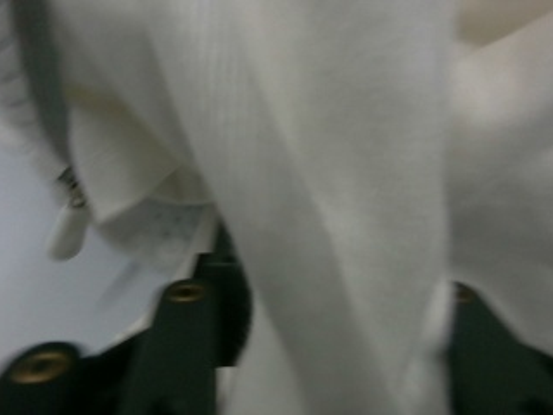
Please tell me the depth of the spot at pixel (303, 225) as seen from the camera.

2.7in.

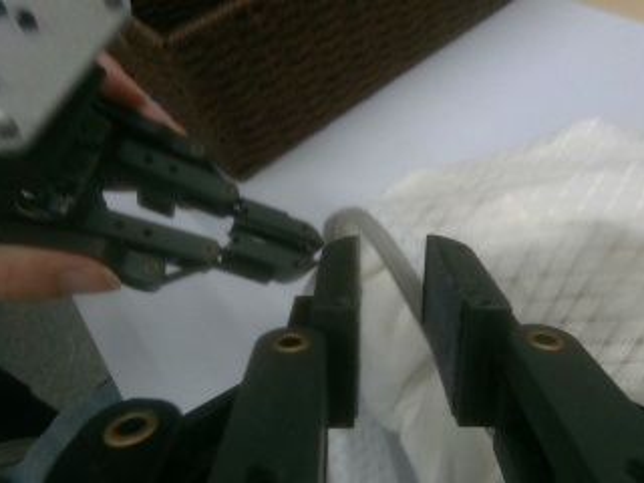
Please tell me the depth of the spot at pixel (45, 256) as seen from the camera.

6.1in.

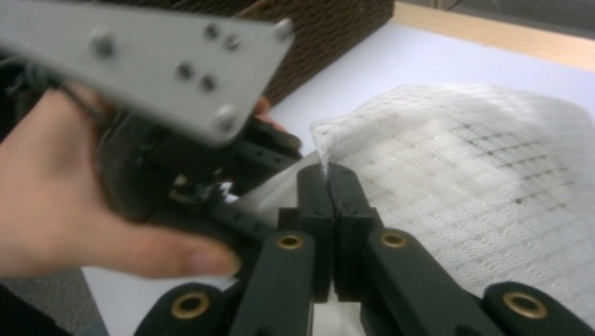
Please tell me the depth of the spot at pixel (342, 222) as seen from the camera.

3.9in.

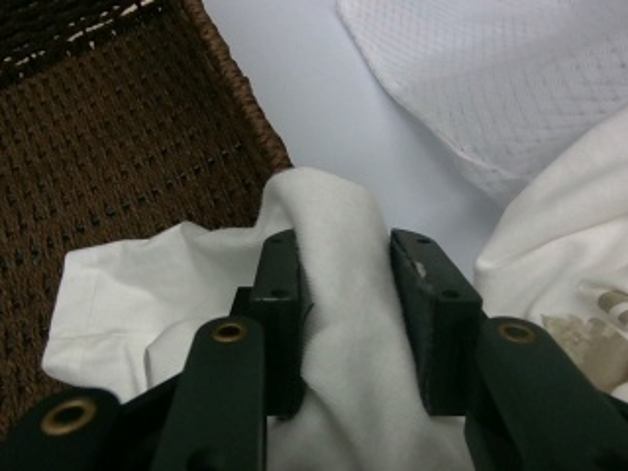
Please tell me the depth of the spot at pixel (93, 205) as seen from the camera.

10.8in.

